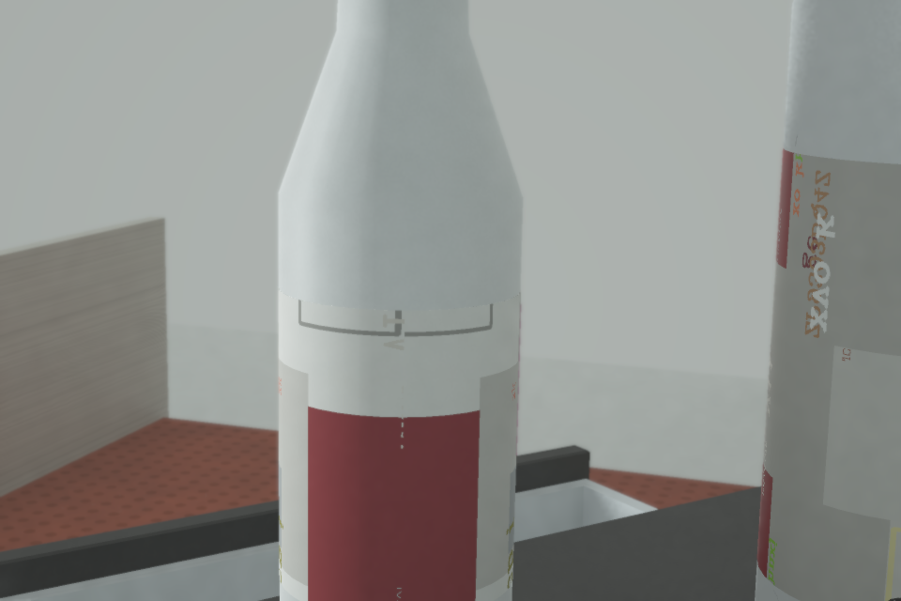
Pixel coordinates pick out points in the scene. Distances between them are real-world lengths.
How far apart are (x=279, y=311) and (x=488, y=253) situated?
0.06m

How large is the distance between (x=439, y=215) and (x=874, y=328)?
104 millimetres

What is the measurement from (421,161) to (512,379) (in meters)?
0.06

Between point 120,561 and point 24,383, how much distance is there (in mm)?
1012

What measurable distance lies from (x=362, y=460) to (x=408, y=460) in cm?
1.1

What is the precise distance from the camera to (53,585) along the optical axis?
53.8cm

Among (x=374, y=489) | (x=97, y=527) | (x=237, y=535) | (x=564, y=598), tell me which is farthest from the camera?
(x=97, y=527)

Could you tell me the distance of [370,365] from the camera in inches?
12.73

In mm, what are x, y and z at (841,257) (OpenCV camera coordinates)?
(92, -10, 330)

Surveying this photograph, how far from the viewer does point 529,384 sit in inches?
193.66

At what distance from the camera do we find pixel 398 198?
31.7cm

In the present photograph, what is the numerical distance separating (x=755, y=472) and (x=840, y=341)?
374.8 cm

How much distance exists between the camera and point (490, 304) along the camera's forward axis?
33.0cm

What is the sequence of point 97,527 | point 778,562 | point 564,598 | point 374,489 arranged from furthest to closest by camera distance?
point 97,527, point 564,598, point 778,562, point 374,489

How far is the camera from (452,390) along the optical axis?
0.33 metres

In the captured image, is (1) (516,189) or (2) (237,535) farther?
(2) (237,535)

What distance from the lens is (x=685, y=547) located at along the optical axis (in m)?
0.50

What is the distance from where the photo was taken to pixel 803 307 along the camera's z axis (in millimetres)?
342

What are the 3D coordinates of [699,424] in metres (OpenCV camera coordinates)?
(0.787, 0.393, 4.449)

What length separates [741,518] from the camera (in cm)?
52.9

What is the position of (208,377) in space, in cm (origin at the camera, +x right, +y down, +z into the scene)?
(-84.5, 27.1, 492.5)

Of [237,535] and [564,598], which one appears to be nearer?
[564,598]

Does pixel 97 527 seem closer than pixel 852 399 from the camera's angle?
No
